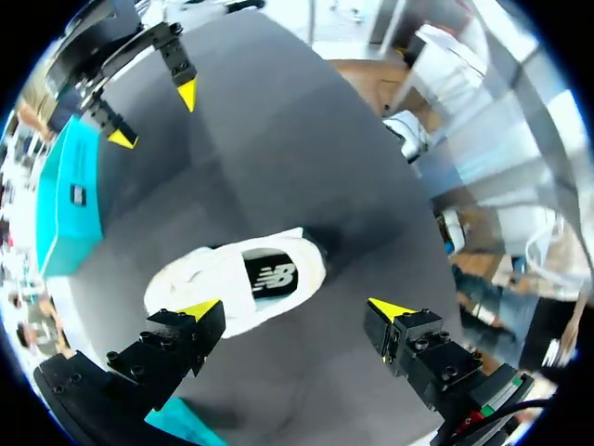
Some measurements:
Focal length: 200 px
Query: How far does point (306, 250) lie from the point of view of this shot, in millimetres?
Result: 188 millimetres
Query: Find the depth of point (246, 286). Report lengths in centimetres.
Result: 19.7 centimetres
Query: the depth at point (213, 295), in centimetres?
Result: 20.1 centimetres
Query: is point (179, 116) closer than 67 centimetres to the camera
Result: yes
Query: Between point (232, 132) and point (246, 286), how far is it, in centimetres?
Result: 26.3 centimetres
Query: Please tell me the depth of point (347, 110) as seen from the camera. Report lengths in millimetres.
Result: 313 millimetres
